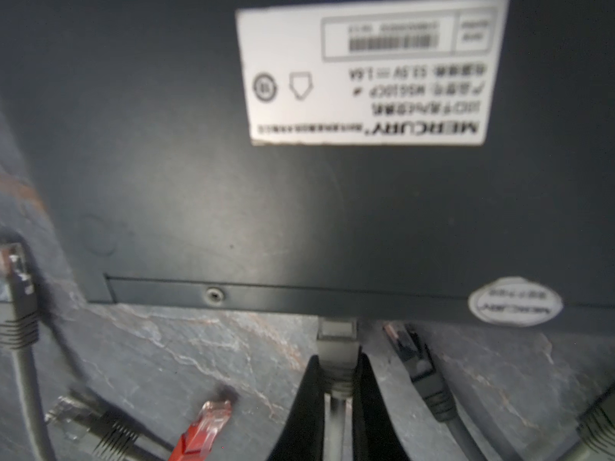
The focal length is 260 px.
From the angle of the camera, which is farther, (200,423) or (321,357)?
(200,423)

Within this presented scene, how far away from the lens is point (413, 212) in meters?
0.053

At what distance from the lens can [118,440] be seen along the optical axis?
0.149 meters

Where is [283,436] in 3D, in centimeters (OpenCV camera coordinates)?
(-0.5, 4.5, 6.3)

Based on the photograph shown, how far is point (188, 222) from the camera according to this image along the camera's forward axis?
6.4 cm

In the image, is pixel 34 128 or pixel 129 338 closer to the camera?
pixel 34 128

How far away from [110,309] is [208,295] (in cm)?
8.2

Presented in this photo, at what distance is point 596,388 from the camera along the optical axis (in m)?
0.087

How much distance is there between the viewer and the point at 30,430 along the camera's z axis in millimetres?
135

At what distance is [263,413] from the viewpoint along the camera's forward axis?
0.130 m

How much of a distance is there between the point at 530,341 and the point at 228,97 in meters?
0.118

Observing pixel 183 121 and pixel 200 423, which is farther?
pixel 200 423

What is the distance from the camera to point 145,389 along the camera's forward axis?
5.55 inches

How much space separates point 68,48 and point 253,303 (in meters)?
0.059

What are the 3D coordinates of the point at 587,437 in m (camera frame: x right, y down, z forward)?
(0.106, 0.074, 0.089)

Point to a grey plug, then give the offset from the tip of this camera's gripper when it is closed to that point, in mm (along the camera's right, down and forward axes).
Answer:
(338, 350), offset (1, -12, -13)

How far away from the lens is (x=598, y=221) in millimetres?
46

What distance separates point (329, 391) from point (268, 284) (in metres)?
0.045
